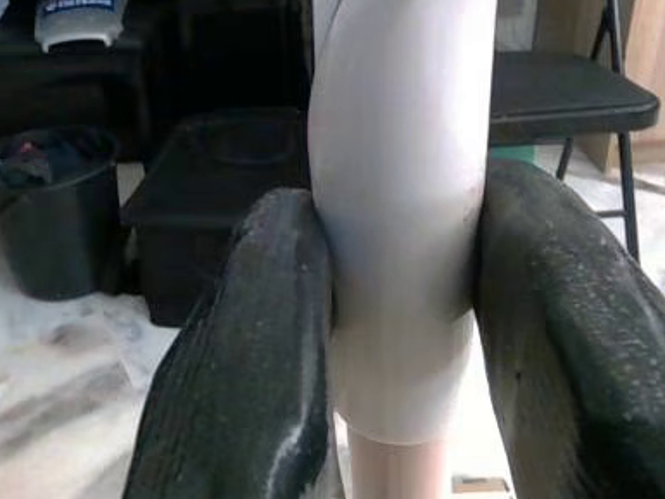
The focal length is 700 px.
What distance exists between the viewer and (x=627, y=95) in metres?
1.104

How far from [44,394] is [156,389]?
1.152m

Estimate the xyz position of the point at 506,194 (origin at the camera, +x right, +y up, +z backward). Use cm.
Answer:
(2.2, 0.7, -8.8)

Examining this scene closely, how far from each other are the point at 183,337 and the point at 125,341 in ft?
3.936

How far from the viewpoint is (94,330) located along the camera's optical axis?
1.236m

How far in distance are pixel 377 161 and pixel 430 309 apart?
0.075 feet

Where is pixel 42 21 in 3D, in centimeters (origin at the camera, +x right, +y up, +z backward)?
(-54.4, 42.8, -125.5)

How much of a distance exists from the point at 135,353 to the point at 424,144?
1.174m

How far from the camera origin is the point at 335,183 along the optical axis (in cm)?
8.5

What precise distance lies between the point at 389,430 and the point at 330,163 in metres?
0.046

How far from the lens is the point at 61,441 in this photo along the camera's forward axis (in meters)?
1.040

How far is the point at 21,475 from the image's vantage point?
3.268ft

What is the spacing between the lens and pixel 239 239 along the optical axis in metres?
0.086

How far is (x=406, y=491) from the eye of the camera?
0.119m

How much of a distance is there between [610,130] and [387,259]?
1087 millimetres

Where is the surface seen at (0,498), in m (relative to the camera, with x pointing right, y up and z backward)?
(-0.457, -0.341, -0.968)

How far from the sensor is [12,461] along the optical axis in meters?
1.014

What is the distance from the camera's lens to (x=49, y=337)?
4.004ft
